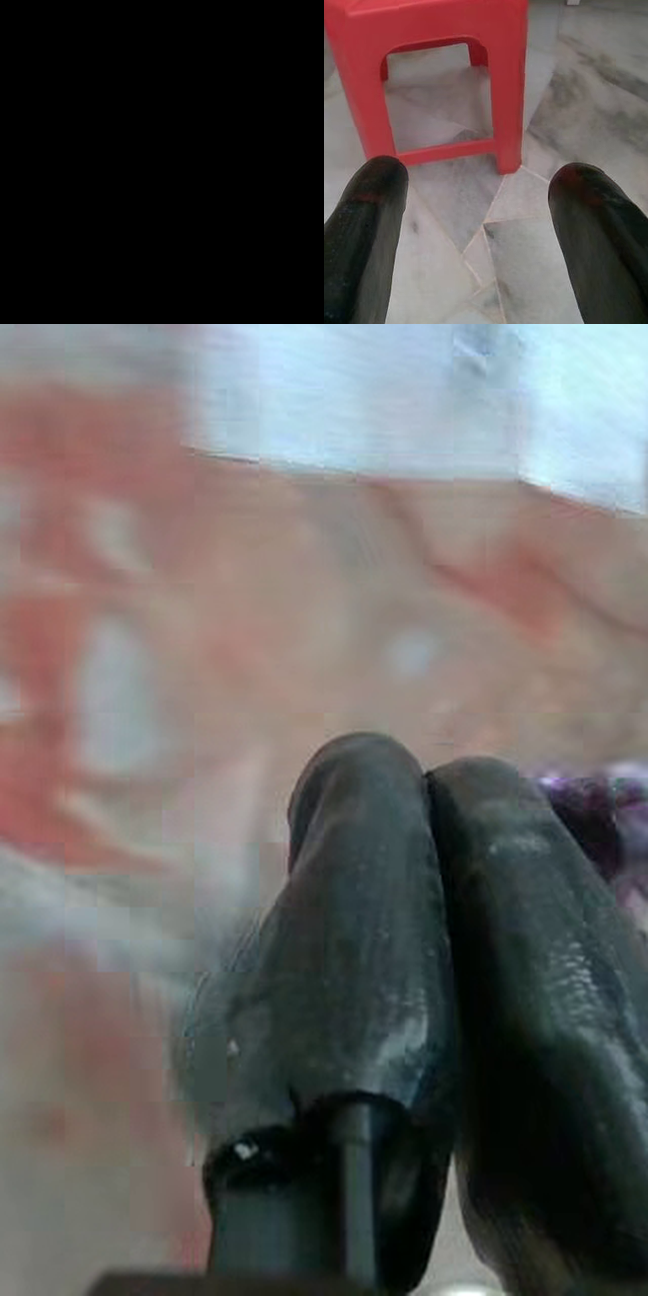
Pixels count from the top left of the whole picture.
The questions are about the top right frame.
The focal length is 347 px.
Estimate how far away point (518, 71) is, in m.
0.533
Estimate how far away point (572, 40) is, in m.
0.975
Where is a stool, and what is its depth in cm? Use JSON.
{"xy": [427, 8], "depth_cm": 41.4}
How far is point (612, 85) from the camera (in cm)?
89.9
